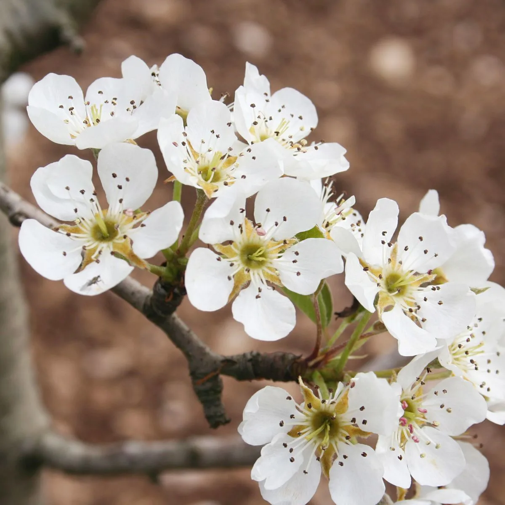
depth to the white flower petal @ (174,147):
16.8 cm
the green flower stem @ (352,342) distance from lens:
17.8 cm
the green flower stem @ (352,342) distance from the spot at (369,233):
2.0 cm
